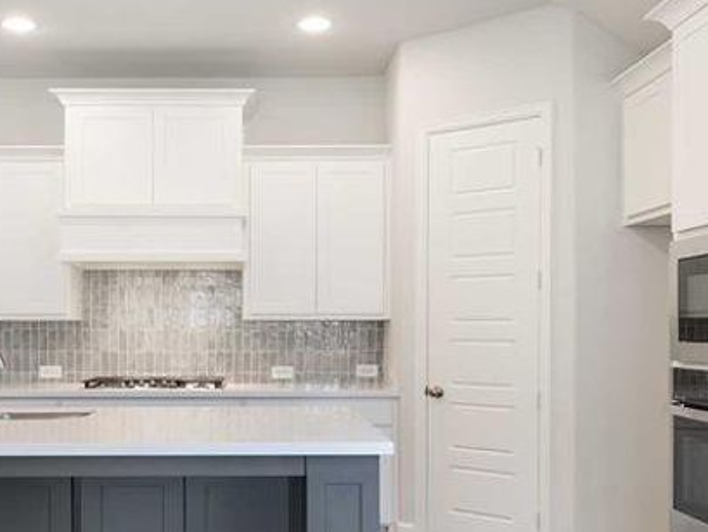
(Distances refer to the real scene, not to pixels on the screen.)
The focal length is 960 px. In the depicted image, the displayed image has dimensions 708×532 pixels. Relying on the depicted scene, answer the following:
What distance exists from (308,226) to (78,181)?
1337 millimetres

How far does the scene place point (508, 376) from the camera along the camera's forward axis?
488 cm

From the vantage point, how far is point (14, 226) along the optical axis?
5.47 m

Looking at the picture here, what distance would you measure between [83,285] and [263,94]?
162 centimetres

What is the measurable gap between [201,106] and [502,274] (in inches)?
73.9

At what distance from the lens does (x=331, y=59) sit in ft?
18.8

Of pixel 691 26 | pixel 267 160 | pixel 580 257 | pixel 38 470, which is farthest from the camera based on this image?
pixel 267 160

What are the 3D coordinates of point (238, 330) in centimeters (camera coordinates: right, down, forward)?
(-72, 40, 586)

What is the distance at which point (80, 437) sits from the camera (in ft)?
9.16

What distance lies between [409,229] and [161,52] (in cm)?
172

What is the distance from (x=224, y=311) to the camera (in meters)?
5.86

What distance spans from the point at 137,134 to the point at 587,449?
2.87 meters

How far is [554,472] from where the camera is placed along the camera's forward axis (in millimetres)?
4697

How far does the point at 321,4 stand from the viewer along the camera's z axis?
480 cm

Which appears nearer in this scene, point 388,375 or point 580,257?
point 580,257

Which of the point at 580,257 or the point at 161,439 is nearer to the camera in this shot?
the point at 161,439

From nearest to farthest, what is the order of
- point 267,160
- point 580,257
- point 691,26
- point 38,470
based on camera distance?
point 38,470, point 691,26, point 580,257, point 267,160

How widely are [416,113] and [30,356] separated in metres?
2.73

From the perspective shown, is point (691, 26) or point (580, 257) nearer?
point (691, 26)

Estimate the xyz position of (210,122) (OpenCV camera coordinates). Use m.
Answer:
(-0.81, -0.79, 5.32)

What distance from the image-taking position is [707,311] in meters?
3.29

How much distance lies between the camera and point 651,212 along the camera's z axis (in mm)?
4453

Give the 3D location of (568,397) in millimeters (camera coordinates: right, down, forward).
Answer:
(1009, 636, 4684)
